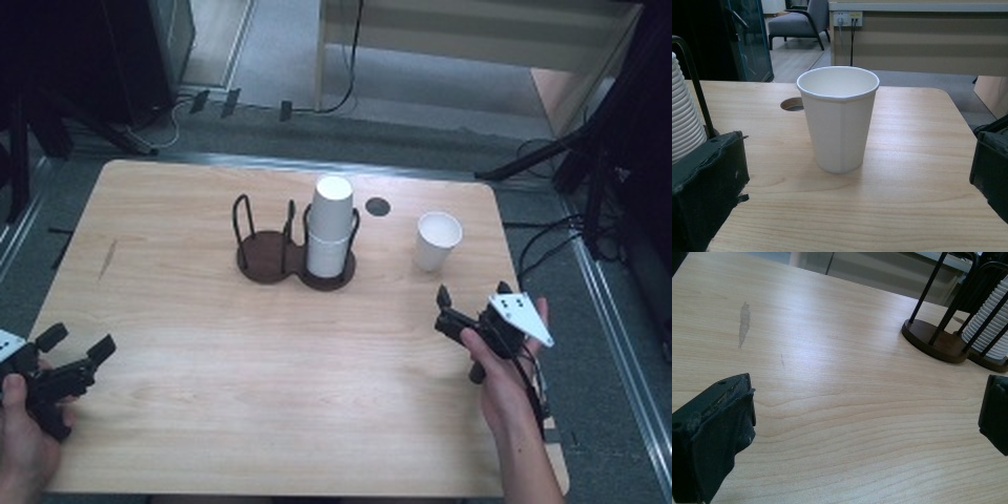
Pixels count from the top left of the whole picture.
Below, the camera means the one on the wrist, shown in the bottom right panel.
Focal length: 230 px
- does the surface at <755, 335> exceed 0.39 m in distance from the camera
Return a boolean.
- false
- Give me the direct distance from the surface at <755, 335> to the holder at <936, 340>. Tell me briefly.
- They're about 0.255 m apart.
- Tell me if the holder at <936, 340> is farther away than the surface at <751, 450>. Return a boolean.
- true
- Which one is less deep in the scene, the surface at <902, 415> or the surface at <884, 321>? Tell me briefly.
- The surface at <902, 415> is closer to the camera.
